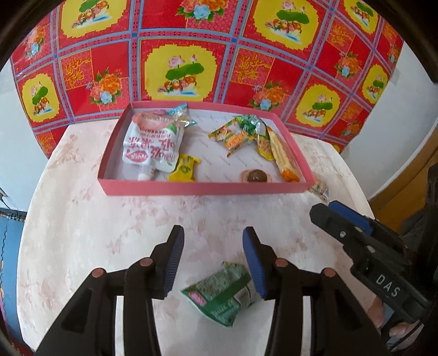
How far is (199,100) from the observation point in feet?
0.88

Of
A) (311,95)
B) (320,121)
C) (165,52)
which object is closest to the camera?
(165,52)

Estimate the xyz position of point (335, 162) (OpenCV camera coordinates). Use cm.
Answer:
(28.9, -5.7, 31.2)

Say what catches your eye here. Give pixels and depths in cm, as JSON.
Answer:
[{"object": "long orange packet", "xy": [282, 156], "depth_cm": 22.5}, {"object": "brown chocolate ball", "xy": [256, 175], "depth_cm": 21.5}, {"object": "yellow candy", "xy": [184, 170], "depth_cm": 19.1}, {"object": "green packet", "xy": [222, 293], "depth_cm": 11.6}, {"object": "pink tray", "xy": [202, 188], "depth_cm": 18.3}, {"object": "white pouch", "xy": [153, 145], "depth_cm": 18.0}]

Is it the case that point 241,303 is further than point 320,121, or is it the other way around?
point 320,121

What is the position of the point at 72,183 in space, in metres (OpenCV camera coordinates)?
(-0.189, -0.005, 0.168)

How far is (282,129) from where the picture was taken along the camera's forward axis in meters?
0.28

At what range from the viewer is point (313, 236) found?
0.19 metres

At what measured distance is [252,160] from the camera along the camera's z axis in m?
0.25

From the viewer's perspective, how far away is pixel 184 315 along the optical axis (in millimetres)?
121

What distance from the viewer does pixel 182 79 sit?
0.23 meters

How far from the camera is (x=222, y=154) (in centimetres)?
24.3

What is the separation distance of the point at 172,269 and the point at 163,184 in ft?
0.33

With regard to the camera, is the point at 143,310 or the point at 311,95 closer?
the point at 143,310

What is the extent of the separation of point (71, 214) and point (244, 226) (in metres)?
0.21

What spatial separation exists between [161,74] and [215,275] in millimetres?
280

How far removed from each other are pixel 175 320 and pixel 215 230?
105 mm

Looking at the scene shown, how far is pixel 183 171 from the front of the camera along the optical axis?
0.19m
